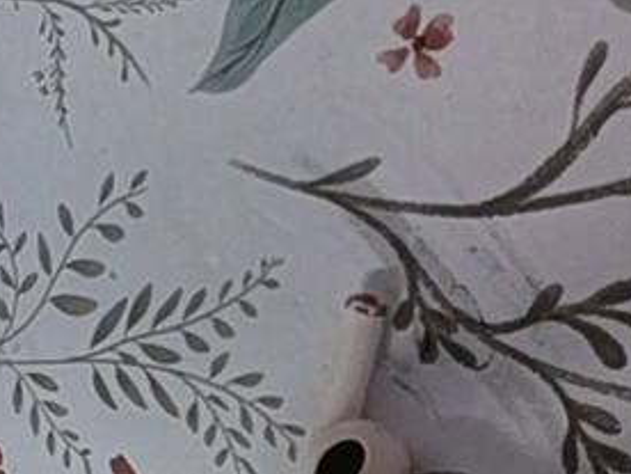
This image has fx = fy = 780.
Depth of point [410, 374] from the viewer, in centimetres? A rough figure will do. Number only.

11

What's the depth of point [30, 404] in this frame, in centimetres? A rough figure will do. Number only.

15

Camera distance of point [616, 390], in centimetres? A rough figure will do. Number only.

9

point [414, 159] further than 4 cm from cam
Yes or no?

yes

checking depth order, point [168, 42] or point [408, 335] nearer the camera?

point [408, 335]

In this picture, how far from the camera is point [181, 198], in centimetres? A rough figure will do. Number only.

13

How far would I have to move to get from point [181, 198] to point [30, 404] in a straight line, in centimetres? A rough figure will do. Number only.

6

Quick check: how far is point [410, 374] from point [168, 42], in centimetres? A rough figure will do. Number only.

7

